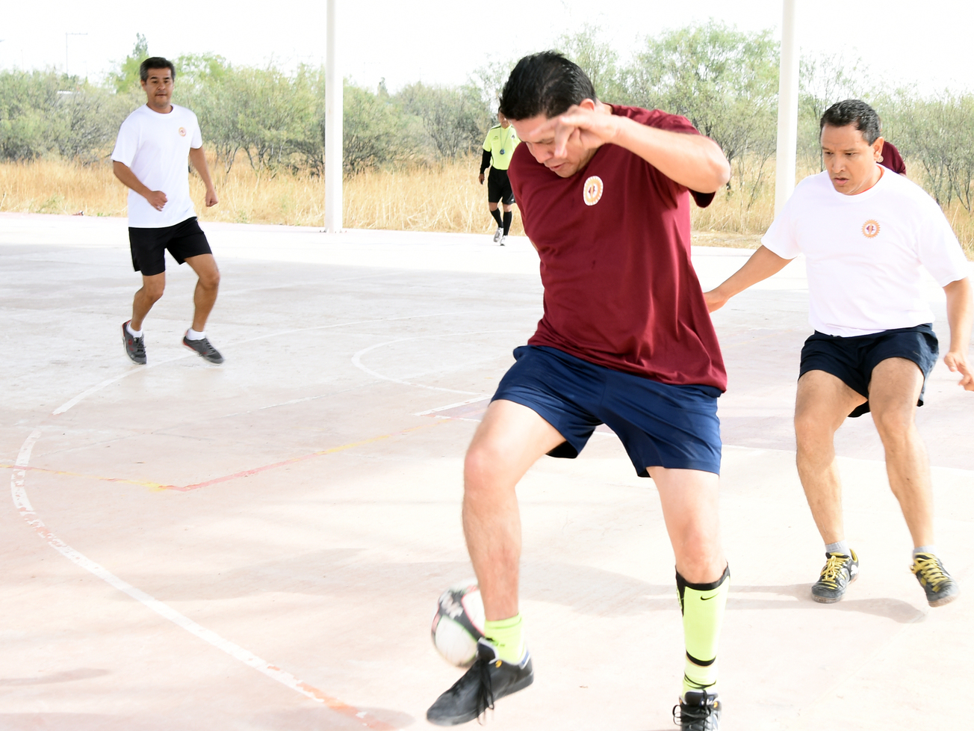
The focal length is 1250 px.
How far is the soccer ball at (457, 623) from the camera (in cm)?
320.1
